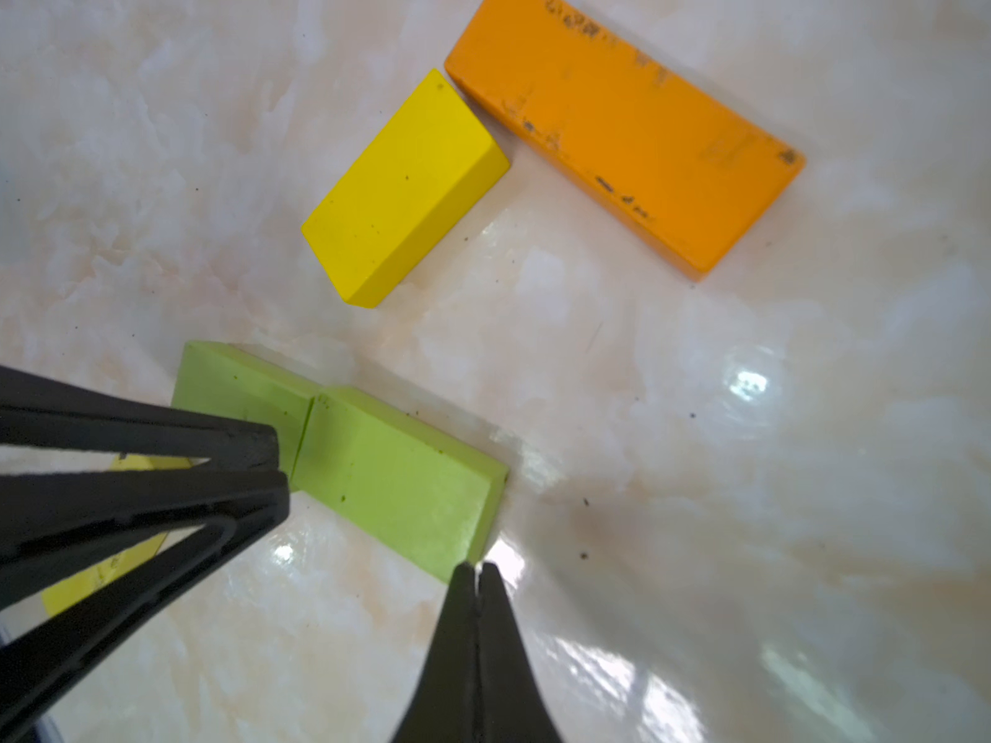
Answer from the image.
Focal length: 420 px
> The short yellow block at [419, 176]: lateral and vertical shift needed to align the TCP? Use inches. A rough figure will do.
1 in to the left; 3 in up.
> what's the in-plane offset to the orange block at [659, 150] from the tool tip's line
Use inches. A rough figure will do.
2 in to the right; 3 in up.
> What's the distance from my viewpoint to the short yellow block at [419, 176]? Use inches. A rough figure will do.
Approximately 5 in.
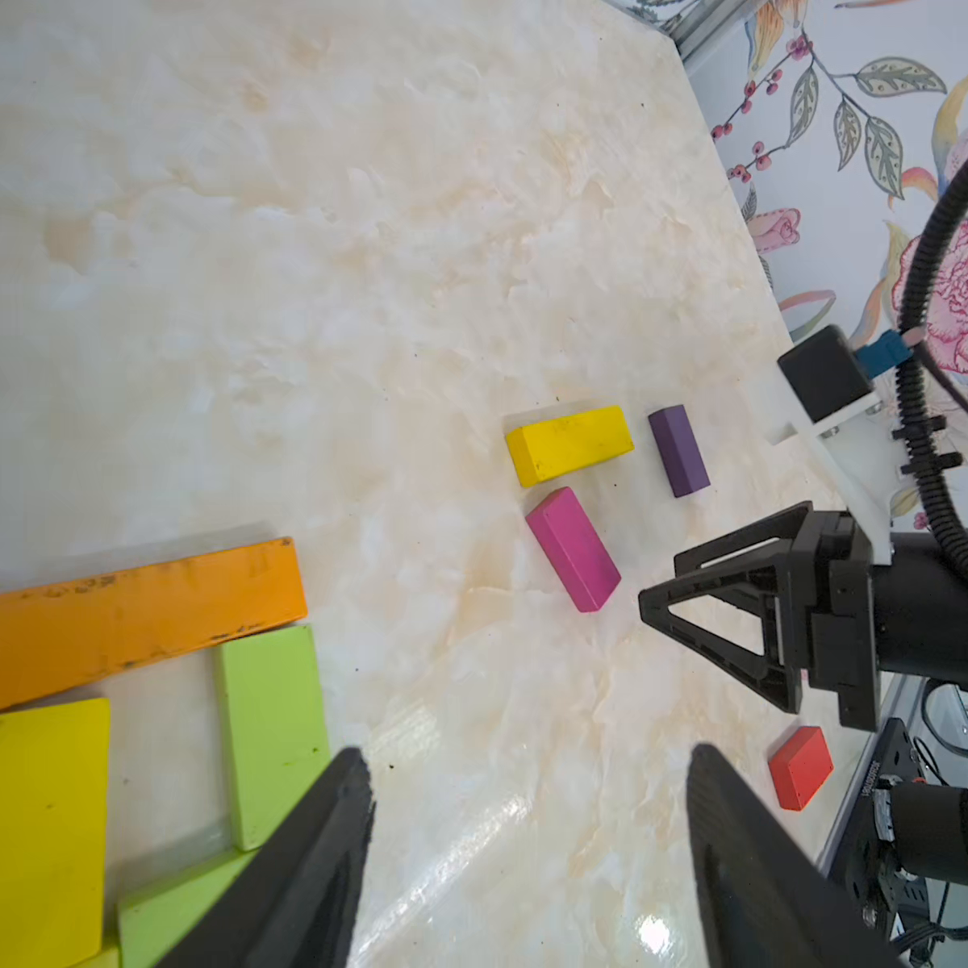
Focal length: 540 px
> What's the distance from my viewpoint to the yellow bar at [564, 445]? Use inches. A rough figure will do.
Approximately 12 in.
